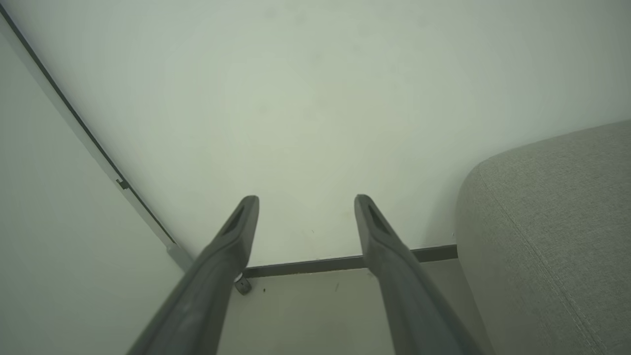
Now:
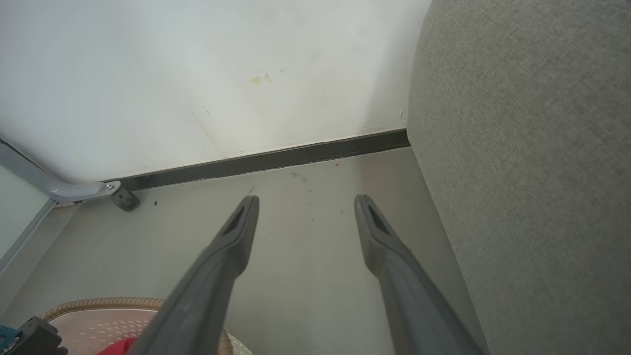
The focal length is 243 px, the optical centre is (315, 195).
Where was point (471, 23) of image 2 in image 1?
[479, 219]
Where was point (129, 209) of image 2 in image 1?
[244, 293]
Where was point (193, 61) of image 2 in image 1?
[310, 205]
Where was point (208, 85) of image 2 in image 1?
[316, 217]
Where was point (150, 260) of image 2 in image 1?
[263, 336]
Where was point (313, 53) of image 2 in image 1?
[386, 201]
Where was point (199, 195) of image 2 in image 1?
[296, 285]
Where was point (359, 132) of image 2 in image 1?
[420, 246]
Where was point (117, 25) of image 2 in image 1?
[271, 188]
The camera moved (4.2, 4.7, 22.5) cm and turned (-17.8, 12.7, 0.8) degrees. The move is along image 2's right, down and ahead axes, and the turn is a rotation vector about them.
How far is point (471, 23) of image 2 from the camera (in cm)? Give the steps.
Match in image 1: (479, 219)
Lens distortion: too large to triangulate
Depth ≈ 18.7 cm
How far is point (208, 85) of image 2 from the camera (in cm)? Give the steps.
Match in image 1: (316, 217)
Lens distortion: small
Without the rotation = (316, 217) rotated by (17.8, -12.7, -0.8) degrees = (260, 140)
Disparity in y = 140 - 85 = 55 px
Pixels from centre = 140 - 195 = -55 px
Depth = (focal length * move down - pixels from centre * move ahead) / disparity = (243 * 4.7 - (-55) * 22.5) / 55 = (1142.1 - (-1237.5)) / 55 = 2379.6 / 55 = 43.3 cm
